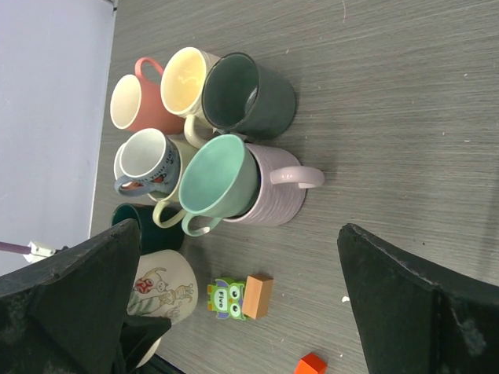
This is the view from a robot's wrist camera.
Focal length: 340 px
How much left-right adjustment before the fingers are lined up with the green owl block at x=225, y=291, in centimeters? left: 2.4 centimeters
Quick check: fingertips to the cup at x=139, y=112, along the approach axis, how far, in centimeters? 31.2 centimeters
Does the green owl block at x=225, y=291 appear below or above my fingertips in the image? below
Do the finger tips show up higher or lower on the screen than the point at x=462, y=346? higher
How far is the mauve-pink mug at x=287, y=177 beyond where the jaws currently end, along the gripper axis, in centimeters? 15.2 centimeters
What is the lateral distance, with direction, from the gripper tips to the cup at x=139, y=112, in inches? left: 5.7 inches
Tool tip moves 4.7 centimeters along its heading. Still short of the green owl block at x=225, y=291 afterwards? yes
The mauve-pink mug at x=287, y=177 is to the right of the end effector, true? yes
